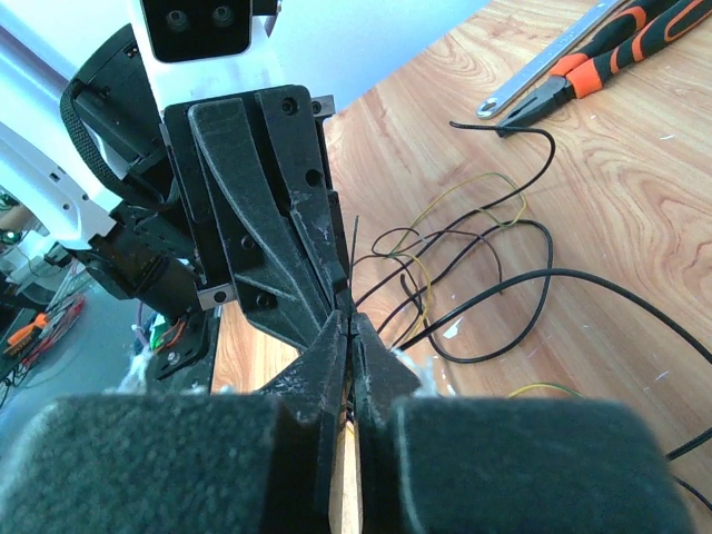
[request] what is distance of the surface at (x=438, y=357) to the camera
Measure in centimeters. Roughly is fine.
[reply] 28
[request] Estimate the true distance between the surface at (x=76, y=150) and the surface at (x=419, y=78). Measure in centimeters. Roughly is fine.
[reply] 44
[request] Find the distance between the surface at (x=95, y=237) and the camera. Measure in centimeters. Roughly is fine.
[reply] 41
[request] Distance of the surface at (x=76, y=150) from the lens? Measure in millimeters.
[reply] 286
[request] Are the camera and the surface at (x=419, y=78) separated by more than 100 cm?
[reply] No
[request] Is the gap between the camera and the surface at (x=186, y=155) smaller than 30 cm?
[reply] Yes
